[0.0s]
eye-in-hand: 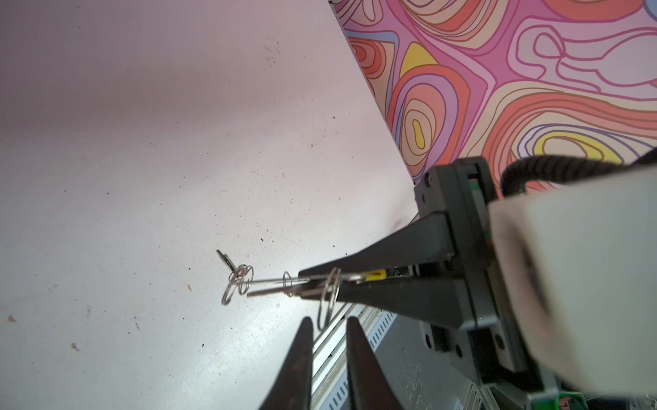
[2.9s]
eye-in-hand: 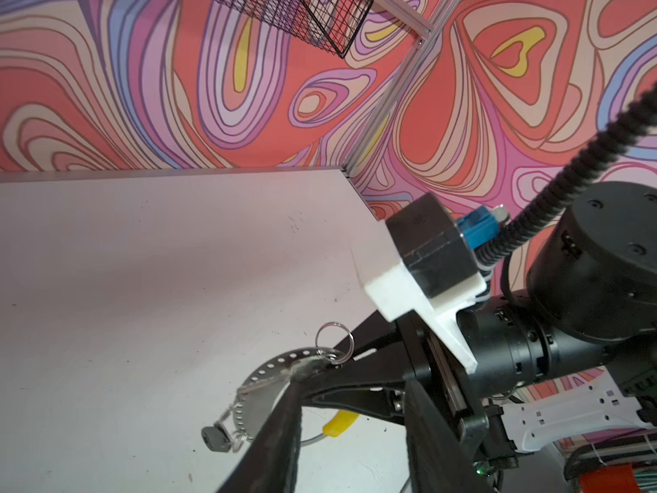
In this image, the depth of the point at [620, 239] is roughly 10.7 cm.
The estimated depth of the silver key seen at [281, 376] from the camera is 17.6 cm.
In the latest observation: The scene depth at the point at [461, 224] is 11.5 cm.
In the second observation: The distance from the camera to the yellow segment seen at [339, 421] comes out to 21.9 cm.
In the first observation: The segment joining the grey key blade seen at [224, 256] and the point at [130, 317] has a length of 13.1 cm.
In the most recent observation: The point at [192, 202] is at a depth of 60.6 cm.
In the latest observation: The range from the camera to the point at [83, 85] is 46.6 cm.
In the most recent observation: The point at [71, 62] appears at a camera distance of 44.0 cm.
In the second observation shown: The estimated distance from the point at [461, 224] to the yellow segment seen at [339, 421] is 17.9 cm.
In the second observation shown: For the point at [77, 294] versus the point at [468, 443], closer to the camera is the point at [468, 443].
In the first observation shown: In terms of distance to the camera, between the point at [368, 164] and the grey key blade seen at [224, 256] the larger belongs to the point at [368, 164].
